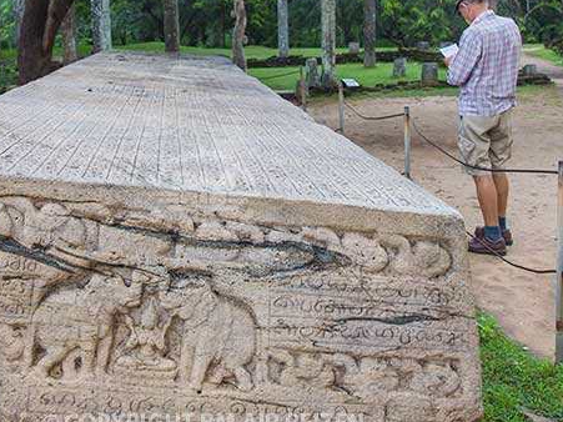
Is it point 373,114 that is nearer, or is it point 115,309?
point 115,309

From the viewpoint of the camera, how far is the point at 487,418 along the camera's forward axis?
3154mm

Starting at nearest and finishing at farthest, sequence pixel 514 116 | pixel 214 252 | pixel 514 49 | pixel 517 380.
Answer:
pixel 214 252 → pixel 517 380 → pixel 514 49 → pixel 514 116

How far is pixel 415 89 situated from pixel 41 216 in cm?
1246

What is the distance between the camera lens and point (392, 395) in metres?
2.31

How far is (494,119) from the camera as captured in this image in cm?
503

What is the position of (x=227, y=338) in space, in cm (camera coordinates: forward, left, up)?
(225, 14, -34)

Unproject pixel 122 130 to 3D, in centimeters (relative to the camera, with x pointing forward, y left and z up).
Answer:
(340, 64, 32)

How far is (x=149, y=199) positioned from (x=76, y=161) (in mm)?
410

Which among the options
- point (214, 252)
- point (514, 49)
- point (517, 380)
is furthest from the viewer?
point (514, 49)

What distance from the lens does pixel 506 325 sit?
415 centimetres

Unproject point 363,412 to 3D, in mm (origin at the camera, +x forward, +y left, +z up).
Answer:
(2299, -214, -531)

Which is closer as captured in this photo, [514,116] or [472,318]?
[472,318]

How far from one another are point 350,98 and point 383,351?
11436 mm

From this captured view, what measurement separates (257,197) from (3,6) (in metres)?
27.5

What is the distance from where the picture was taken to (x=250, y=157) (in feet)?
9.61

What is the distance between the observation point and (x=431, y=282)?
2290 millimetres

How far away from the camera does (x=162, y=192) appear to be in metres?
2.20

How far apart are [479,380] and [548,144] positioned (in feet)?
23.6

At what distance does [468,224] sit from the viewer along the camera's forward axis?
5.91 m

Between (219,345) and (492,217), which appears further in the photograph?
(492,217)

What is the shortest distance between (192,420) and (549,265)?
3286 mm

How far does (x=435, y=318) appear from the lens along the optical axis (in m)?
2.30
